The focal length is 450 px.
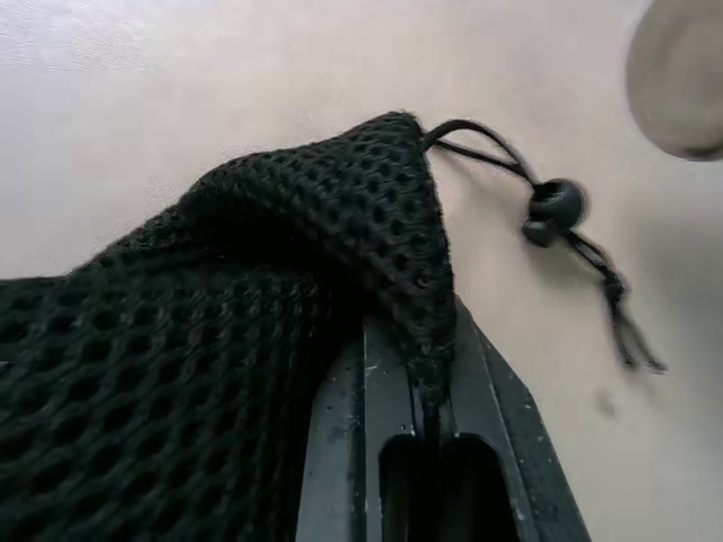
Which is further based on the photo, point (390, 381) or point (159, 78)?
point (159, 78)

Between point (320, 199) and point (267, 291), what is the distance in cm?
1.7

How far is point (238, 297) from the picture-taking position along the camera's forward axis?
0.070 meters

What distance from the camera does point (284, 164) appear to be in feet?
0.261

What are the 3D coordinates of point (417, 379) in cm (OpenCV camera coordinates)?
(0.8, 1.6, 6.4)

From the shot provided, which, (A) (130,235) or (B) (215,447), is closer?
(B) (215,447)

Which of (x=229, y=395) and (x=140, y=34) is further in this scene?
(x=140, y=34)

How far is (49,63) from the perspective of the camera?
0.311 ft

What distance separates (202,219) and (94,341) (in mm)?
32

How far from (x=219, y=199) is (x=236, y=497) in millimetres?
49

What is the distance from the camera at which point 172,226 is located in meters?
0.084

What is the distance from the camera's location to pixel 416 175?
7.8 centimetres

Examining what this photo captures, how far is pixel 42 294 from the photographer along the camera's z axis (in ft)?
0.195

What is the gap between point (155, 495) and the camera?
5.6 cm

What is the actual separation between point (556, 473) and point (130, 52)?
0.120 meters

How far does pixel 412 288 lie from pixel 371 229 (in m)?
0.011

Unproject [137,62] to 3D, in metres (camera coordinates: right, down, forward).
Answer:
(-0.052, -0.048, 0.103)

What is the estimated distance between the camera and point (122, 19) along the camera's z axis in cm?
10.5

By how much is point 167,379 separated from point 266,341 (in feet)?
0.049

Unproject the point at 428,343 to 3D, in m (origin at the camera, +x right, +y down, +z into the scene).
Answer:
(0.010, 0.011, 0.066)

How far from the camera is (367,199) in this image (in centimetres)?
7.3
